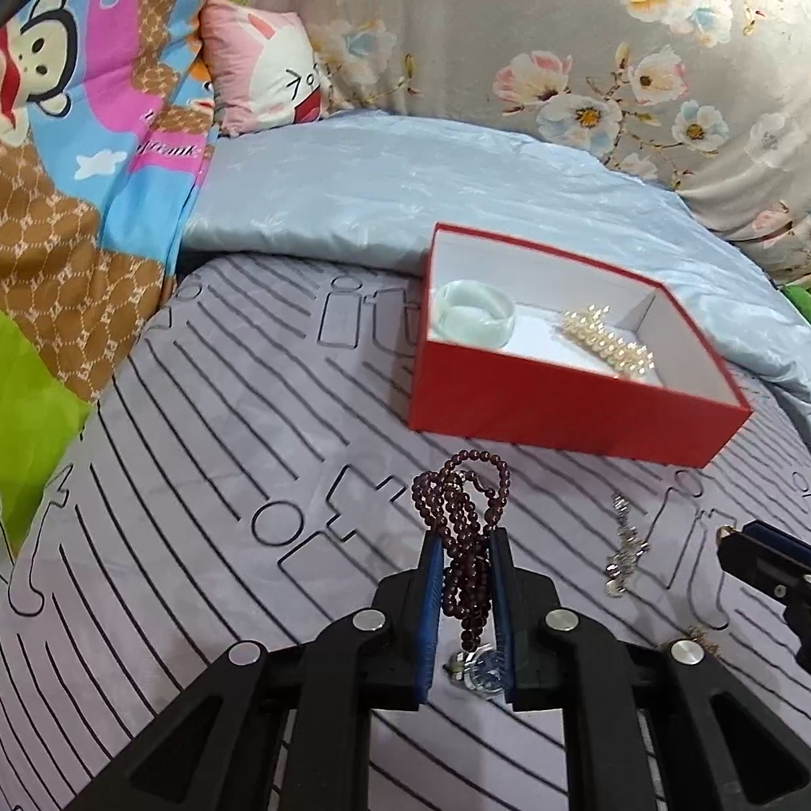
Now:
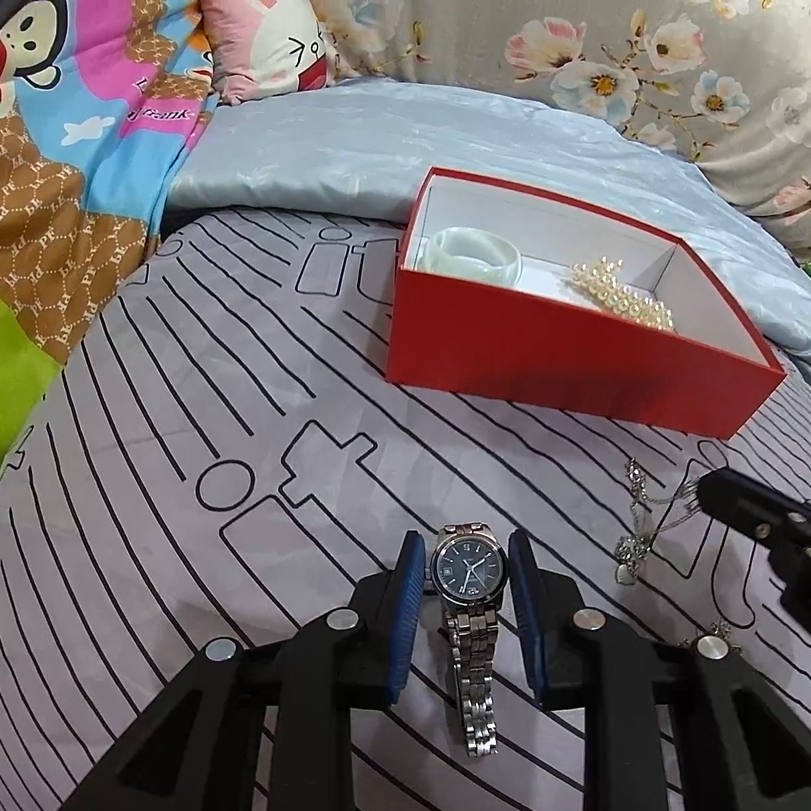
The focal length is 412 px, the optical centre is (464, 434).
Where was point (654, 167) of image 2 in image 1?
[636, 199]
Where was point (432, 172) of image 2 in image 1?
[437, 228]
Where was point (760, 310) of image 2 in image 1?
[736, 343]
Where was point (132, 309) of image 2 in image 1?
[161, 353]
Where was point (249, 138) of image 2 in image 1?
[255, 178]
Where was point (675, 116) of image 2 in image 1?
[657, 145]
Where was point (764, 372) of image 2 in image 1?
[736, 412]
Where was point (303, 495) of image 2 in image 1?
[348, 530]
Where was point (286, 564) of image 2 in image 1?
[339, 589]
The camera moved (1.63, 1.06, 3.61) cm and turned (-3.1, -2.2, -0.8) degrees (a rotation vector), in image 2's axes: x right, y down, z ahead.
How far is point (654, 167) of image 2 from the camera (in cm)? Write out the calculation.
Same point in image 1: (636, 199)
Lens distortion: too large to triangulate
Depth by eye ~ 72.2 cm
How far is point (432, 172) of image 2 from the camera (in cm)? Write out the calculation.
Same point in image 1: (437, 228)
Lens distortion: too large to triangulate
Depth by eye ~ 27.0 cm
